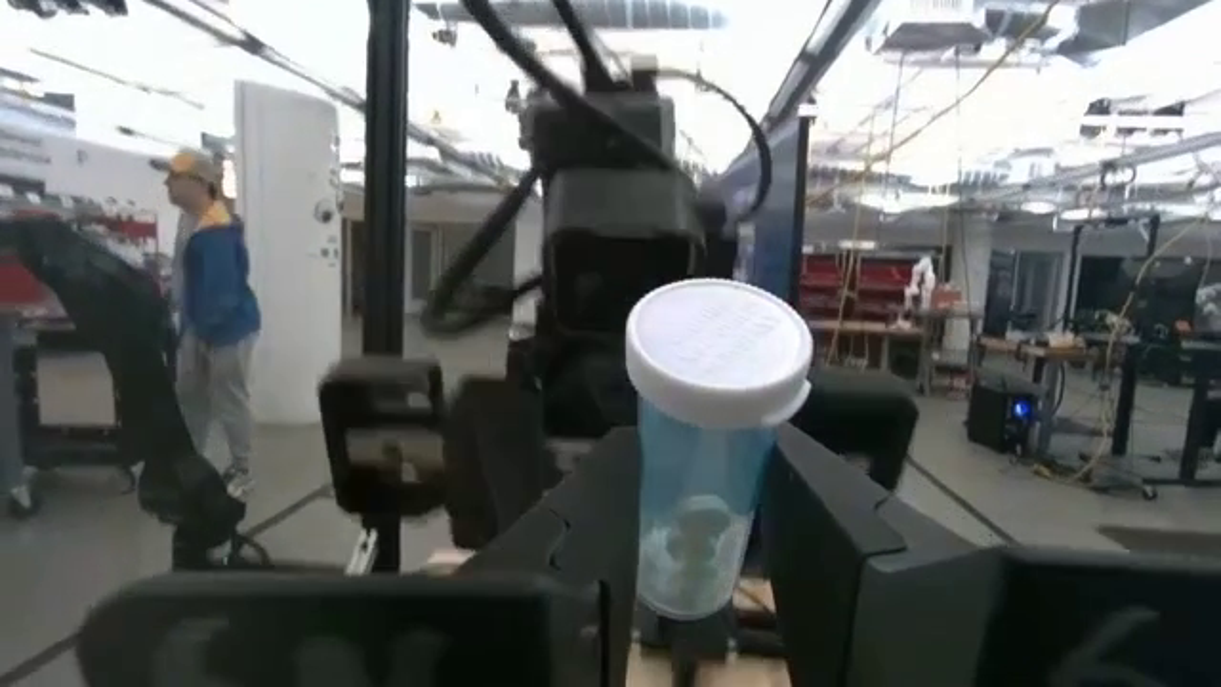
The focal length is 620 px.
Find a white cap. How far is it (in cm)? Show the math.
Position in the image: (718, 336)
Endpoints: (626, 353), (811, 353)
Size in pixels = 811 − 626 = 185 px
Actual size ≈ 2.6 cm
Depth = focal length × actual size / size in pixels = 620 × 2.6 / 185 = 8.7 cm
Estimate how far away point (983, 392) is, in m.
5.101
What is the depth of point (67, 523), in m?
2.701
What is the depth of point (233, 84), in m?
3.779
